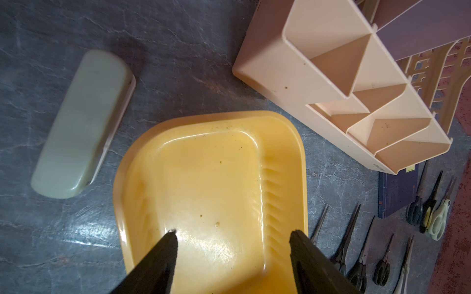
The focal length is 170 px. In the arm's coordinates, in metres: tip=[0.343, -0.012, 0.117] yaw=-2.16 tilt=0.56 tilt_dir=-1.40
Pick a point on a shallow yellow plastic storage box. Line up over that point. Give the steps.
Shallow yellow plastic storage box: pixel (210, 179)
Where the gripper would land: (195, 184)
Gap right in the image ≈ 0.017 m
Gap up in the image ≈ 0.004 m
Image right, in the arm's axes = (cos(yaw), sin(yaw)) = (cos(-2.16), sin(-2.16)) = (-0.556, -0.831)
Image up, in the arm's axes = (-sin(yaw), cos(yaw)) = (0.831, -0.556)
Move = gap right × image right + gap up × image up = 0.017 × (-0.556, -0.831) + 0.004 × (0.831, -0.556) = (-0.006, -0.016) m
Target = tip + move = (0.343, -0.012) + (-0.006, -0.016) = (0.337, -0.028) m
Length of the move = √((-0.006)² + (-0.016)²) = 0.017 m
Lined up to begin with (within 0.02 m)? 0.017 < 0.02, so yes
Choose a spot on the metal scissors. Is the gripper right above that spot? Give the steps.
Metal scissors: pixel (357, 274)
Where the gripper would land: (195, 184)
Gap right in the image ≈ 0.321 m
Gap up in the image ≈ -0.218 m
Image right, in the arm's axes = (cos(yaw), sin(yaw)) = (cos(-2.16), sin(-2.16)) = (-0.556, -0.831)
Image up, in the arm's axes = (-sin(yaw), cos(yaw)) = (0.831, -0.556)
Move = gap right × image right + gap up × image up = 0.321 × (-0.556, -0.831) + (-0.218) × (0.831, -0.556) = (-0.360, -0.146) m
Target = tip + move = (0.343, -0.012) + (-0.360, -0.146) = (-0.017, -0.158) m
Length of the move = √((-0.360)² + (-0.146)²) = 0.388 m
Lined up (within 0.02 m)? 0.388 ≥ 0.02, so no
